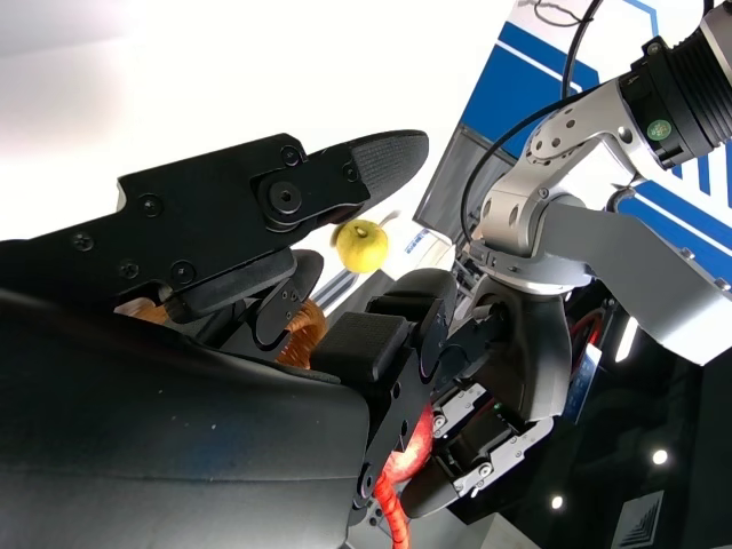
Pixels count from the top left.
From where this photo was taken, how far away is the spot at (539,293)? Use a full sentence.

The range from the camera to the spot at (539,293) is 281 mm.

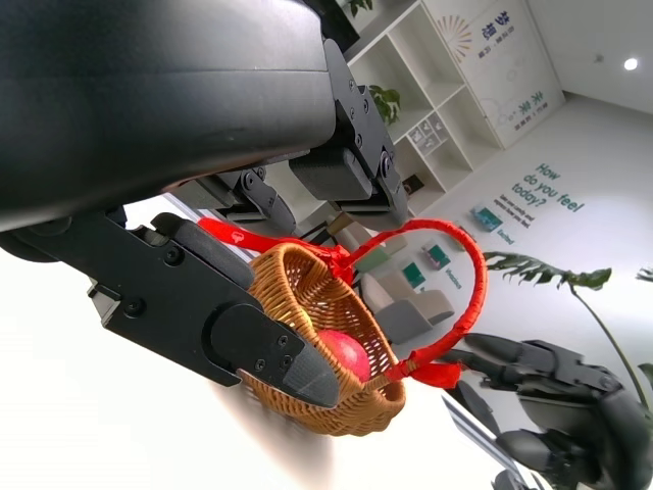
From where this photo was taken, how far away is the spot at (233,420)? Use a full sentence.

The range from the camera to the spot at (233,420) is 306 mm.

